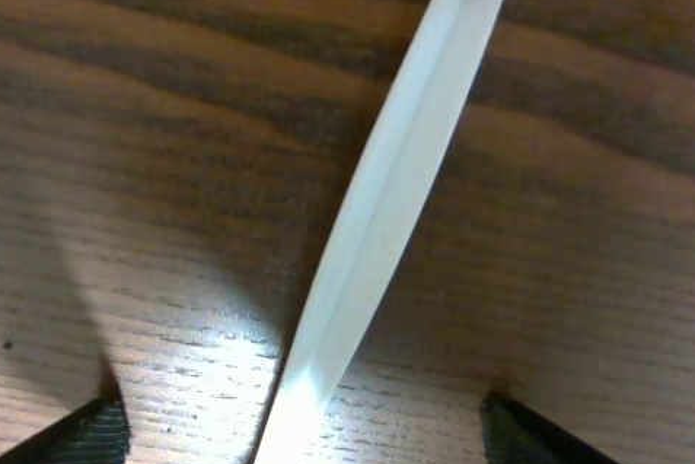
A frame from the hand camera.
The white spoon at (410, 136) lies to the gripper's right.
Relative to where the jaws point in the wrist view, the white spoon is 2 inches up.
